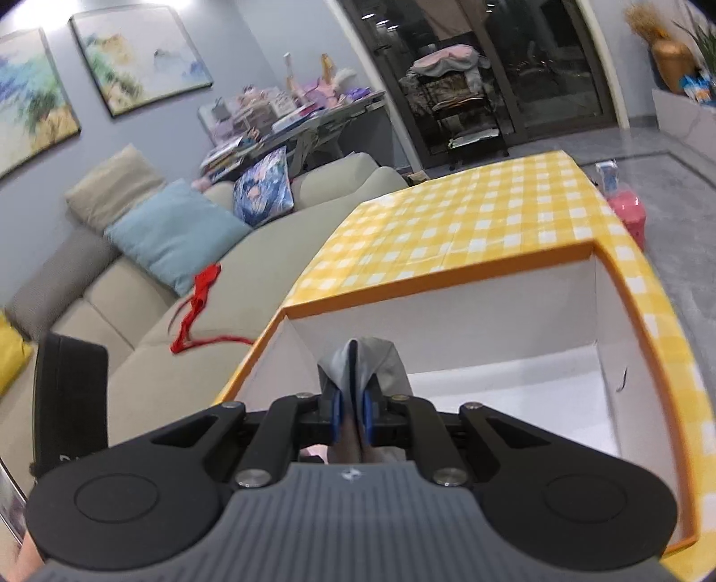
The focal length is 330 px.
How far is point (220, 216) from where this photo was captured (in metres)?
1.21

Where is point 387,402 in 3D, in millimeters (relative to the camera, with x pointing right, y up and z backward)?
(11, -31, -99)

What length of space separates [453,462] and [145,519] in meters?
0.06

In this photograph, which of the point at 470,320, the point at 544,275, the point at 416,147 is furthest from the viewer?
the point at 416,147

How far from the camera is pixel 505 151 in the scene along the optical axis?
1.95 metres

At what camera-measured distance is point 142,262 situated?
99.7cm

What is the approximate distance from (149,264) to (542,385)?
116.1 cm

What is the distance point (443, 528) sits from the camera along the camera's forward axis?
0.04m

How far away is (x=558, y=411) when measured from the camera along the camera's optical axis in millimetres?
222

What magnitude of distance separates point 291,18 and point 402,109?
1.16 meters

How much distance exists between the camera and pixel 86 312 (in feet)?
2.81

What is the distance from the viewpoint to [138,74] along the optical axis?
117.0 centimetres

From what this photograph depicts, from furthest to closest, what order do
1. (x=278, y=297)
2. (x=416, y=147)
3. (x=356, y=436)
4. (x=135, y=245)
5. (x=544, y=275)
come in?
(x=416, y=147) → (x=135, y=245) → (x=278, y=297) → (x=544, y=275) → (x=356, y=436)

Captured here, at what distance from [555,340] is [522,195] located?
1.259 feet

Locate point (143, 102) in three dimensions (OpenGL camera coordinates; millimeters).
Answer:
(-1051, 999, -1227)

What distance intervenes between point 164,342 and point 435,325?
745 millimetres

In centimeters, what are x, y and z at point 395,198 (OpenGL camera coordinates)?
(11.1, 25.8, -82.3)

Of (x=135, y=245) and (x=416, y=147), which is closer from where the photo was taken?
(x=135, y=245)

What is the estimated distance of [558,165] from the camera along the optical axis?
1.888 feet

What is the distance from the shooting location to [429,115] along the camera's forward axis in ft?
7.17

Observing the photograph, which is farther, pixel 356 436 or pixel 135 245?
pixel 135 245

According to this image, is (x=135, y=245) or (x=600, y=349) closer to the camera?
(x=600, y=349)

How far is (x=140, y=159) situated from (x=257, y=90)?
93.7 centimetres
